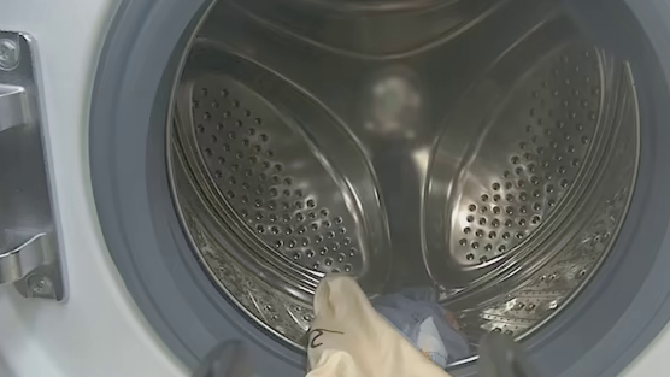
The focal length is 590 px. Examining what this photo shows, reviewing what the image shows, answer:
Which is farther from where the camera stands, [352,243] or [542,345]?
[352,243]

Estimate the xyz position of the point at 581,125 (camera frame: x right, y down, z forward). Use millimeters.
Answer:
(272, -69, 649)

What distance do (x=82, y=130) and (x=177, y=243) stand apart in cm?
10.4

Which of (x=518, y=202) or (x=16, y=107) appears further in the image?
(x=518, y=202)

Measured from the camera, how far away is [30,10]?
0.976 ft

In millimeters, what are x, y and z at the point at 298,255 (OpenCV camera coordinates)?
(-44, 84, 725)

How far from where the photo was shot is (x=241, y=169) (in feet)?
2.310

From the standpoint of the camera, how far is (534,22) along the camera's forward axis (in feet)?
1.985

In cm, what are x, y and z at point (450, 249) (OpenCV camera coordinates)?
(14.0, 7.5, 70.5)

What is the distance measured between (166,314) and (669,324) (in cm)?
29.4

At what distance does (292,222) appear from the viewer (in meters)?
0.719

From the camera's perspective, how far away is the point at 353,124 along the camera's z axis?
667 millimetres

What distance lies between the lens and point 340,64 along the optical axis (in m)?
0.643

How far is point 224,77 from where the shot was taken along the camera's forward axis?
66.8cm

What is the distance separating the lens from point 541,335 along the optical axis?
0.381m

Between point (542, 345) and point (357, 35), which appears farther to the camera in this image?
point (357, 35)

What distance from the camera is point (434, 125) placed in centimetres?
65.7

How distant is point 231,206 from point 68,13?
43.1 centimetres

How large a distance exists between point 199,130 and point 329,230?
0.608 feet

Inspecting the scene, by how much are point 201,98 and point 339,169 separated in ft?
0.548

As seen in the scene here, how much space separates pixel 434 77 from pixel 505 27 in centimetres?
8.5
